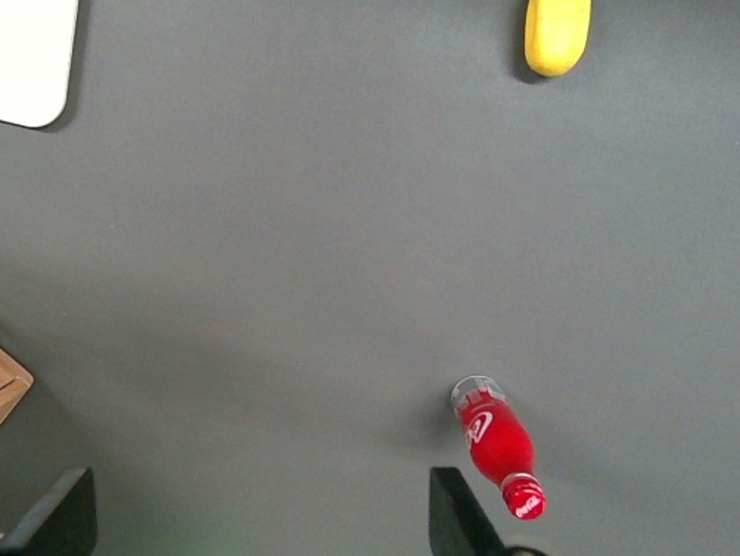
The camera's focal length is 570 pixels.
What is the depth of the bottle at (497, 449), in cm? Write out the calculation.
Physical size: about 5.1 cm
Edges: (475, 464), (526, 431)
Size in the image = sqrt((526 - 475)^2 + (464 - 431)^2) = 61 px
Distance = focal length * physical size / size in the image = 570 * 5.1 / 61 = 47.7 cm
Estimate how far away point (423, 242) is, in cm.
54.8
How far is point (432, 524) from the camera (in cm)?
14.1
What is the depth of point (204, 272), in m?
0.573
